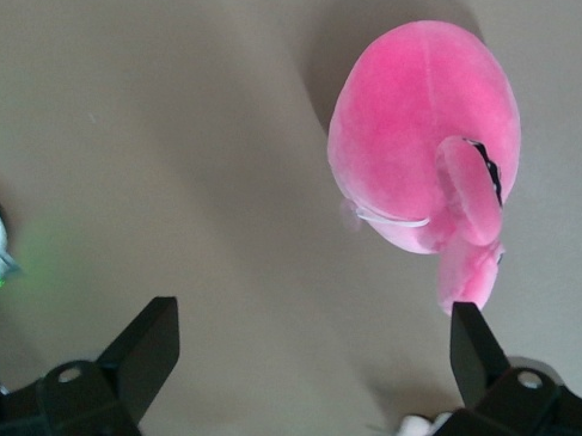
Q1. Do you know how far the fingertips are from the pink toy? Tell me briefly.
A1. 15.9 centimeters from the fingertips.

